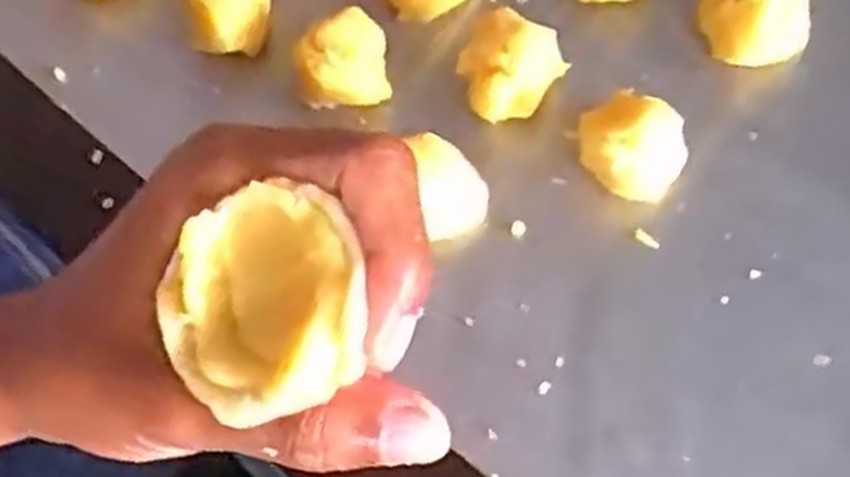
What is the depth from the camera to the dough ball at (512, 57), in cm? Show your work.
Opposite edges: (535, 22), (484, 121)
Physical size across the view ≈ 3.7 cm
Apparent size = sqrt((535 - 484)^2 + (121 - 22)^2) = 111 px
Focal length ≈ 990 px
Distance from the camera = focal length * physical size / apparent size = 990 * 3.7 / 111 = 33.0 cm
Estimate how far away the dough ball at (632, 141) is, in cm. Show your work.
Opposite edges: (632, 90), (632, 202)
Physical size across the view ≈ 3.5 cm
Apparent size = 202 - 90 = 112 px
Distance from the camera = focal length * physical size / apparent size = 990 * 3.5 / 112 = 30.9 cm
